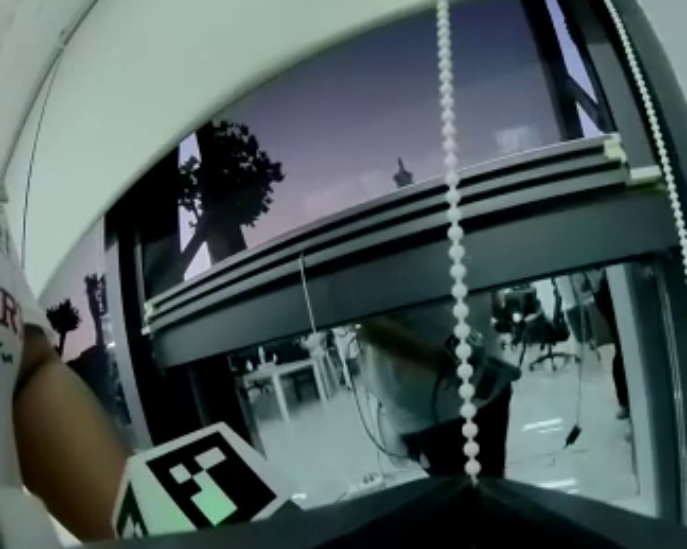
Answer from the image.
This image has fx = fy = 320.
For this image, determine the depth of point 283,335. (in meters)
roughly 0.452m
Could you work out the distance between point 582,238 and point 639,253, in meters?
roughly 0.064m
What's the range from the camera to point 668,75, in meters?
roughly 0.185m
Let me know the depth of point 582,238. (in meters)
roughly 0.260m
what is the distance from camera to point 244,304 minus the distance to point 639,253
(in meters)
roughly 0.261m
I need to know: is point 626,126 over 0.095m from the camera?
yes
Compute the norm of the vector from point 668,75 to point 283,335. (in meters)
roughly 0.546m
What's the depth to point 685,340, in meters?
roughly 0.208m
